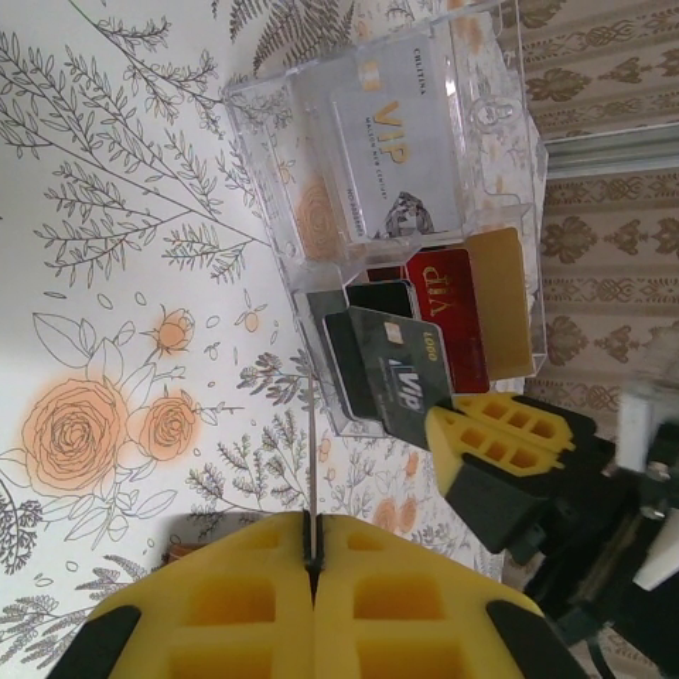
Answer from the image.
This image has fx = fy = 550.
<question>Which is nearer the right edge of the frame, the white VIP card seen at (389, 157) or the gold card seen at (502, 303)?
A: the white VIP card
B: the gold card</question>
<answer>B</answer>
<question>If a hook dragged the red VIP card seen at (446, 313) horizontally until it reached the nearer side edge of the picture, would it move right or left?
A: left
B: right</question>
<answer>B</answer>
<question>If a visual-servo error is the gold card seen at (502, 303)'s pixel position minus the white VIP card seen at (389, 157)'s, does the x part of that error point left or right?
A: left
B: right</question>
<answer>B</answer>
